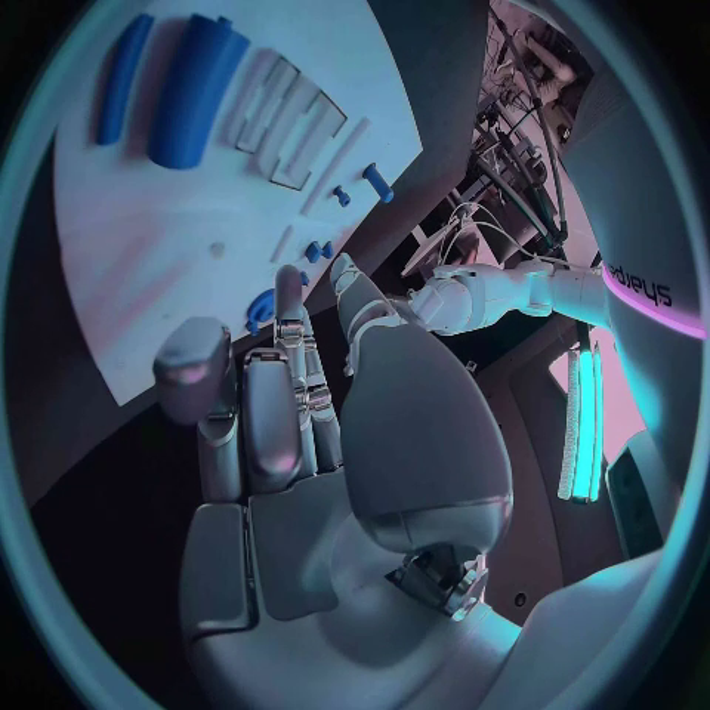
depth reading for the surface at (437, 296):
0.336 metres
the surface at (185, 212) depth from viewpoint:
0.102 metres
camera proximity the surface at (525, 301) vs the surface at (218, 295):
The surface at (218, 295)
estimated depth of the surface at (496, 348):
2.764 metres
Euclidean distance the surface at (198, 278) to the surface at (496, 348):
3.652 metres
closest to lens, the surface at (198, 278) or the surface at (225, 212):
The surface at (225, 212)
